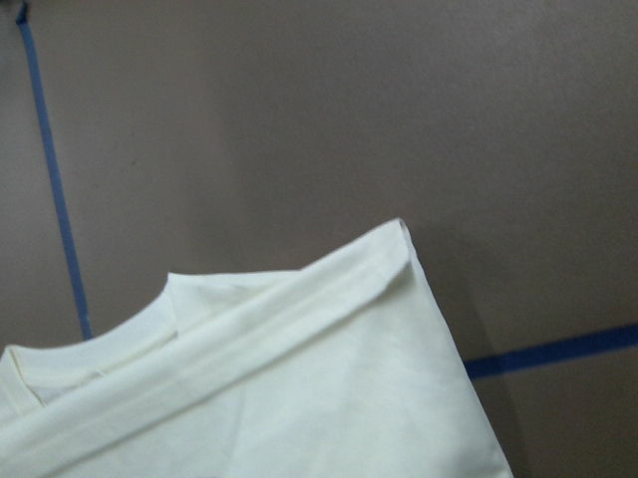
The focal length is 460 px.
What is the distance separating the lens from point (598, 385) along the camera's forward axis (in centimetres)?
21.2

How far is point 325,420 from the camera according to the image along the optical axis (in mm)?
255

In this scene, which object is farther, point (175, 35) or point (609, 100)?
point (175, 35)

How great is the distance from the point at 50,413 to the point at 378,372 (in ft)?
0.807

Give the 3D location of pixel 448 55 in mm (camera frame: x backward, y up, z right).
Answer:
(-245, 97, 68)

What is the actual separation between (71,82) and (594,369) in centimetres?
38.4

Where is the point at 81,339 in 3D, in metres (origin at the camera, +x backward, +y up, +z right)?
(-0.327, -0.072, -0.169)

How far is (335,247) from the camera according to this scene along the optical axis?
262 mm

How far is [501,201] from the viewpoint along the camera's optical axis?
23.2 cm

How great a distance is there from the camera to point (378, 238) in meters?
0.247

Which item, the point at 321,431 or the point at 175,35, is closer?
the point at 321,431

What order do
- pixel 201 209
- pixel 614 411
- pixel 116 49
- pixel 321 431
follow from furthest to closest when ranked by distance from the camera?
pixel 116 49
pixel 201 209
pixel 321 431
pixel 614 411

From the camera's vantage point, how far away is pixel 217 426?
27.8 cm

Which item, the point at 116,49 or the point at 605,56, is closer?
the point at 605,56

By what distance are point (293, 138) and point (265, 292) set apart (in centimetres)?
9.3

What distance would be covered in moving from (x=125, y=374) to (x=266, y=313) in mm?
116

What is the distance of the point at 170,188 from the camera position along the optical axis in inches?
12.08

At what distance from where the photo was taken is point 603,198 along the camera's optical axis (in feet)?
0.707

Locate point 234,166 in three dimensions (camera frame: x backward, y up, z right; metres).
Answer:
(-0.290, 0.044, -0.054)

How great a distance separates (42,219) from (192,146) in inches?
5.60

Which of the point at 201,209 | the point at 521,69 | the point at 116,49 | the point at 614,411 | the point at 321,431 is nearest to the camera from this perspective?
the point at 614,411

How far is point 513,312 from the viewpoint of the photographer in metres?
0.227

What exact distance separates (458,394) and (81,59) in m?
0.344
